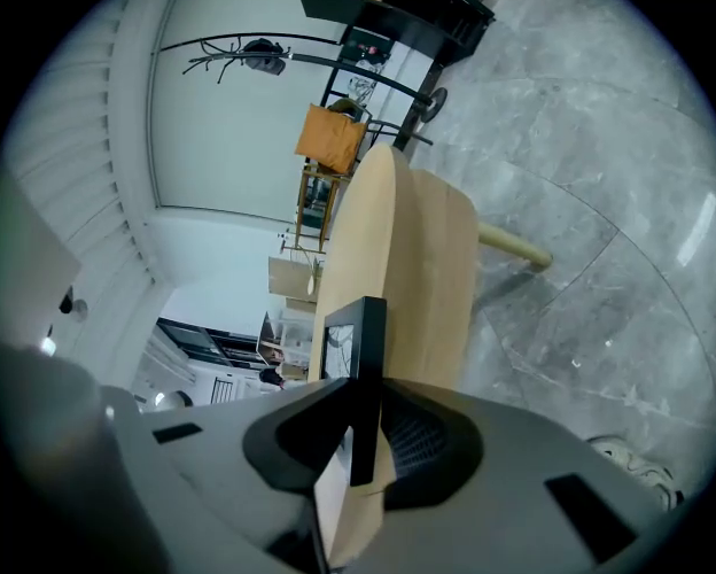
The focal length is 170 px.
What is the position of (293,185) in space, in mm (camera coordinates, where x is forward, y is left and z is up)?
(1525, 641, 1002)

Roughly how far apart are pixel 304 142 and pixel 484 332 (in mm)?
1571

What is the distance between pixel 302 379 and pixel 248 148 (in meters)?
3.49

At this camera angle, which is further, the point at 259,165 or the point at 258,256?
the point at 258,256

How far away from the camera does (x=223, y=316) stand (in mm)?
2622

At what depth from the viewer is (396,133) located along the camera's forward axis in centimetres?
109.5

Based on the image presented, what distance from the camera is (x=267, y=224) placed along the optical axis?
5.585 ft

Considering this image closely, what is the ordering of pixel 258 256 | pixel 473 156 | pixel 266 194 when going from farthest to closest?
pixel 258 256, pixel 266 194, pixel 473 156

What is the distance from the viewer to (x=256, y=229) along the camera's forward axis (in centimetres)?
161.5

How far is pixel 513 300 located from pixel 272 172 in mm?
1979

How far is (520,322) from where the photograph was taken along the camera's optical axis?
371 millimetres

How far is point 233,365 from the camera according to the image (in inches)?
200.83

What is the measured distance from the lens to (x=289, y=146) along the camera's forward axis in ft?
4.12

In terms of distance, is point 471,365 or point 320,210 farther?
point 320,210

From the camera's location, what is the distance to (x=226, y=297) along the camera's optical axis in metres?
2.30

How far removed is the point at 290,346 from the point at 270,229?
1.58 m

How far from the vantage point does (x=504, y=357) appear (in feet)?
1.29

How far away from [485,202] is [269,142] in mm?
1735

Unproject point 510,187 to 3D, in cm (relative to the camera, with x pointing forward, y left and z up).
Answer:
(40.3, -48.5, 32.7)

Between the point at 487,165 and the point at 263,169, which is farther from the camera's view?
the point at 263,169

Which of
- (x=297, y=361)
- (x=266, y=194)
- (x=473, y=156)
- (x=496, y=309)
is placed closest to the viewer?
(x=496, y=309)

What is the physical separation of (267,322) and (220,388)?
20.155 ft

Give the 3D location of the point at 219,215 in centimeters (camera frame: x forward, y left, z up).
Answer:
(155.8, 152.5, 80.0)
